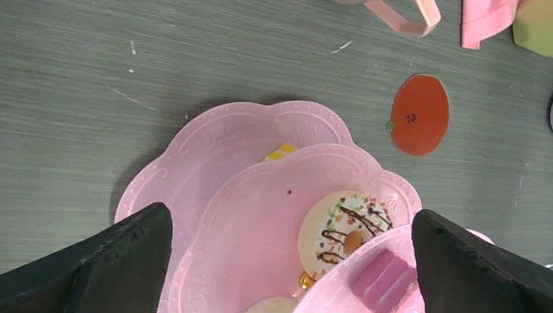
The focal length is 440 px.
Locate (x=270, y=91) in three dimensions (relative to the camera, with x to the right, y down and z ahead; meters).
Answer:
(-0.004, -0.058, 0.393)

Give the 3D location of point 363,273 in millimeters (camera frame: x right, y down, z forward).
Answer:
(40, 53, 196)

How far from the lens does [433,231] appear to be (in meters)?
0.12

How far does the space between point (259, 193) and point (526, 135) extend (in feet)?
1.34

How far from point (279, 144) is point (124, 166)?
0.431 ft

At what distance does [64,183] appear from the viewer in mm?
342

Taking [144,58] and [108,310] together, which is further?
[144,58]

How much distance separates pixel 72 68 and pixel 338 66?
228mm

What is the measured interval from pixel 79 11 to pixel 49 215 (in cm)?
15.6

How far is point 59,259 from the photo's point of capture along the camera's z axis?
0.10 metres

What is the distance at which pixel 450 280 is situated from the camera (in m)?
0.11

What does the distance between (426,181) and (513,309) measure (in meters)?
0.42

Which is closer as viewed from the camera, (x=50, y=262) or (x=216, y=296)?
(x=50, y=262)

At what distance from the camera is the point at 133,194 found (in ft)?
1.14

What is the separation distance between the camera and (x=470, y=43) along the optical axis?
1.520ft

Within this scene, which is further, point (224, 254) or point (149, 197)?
point (149, 197)

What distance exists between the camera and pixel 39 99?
32.7 centimetres

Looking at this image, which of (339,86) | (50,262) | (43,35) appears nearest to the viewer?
(50,262)

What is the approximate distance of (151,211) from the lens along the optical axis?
0.443ft

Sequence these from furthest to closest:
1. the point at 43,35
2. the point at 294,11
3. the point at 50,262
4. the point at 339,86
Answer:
1. the point at 339,86
2. the point at 294,11
3. the point at 43,35
4. the point at 50,262

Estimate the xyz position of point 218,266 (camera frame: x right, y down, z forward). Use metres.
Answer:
(-0.037, 0.071, 0.282)

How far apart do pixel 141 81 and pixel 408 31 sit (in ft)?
0.72

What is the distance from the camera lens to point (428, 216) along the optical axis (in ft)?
0.43
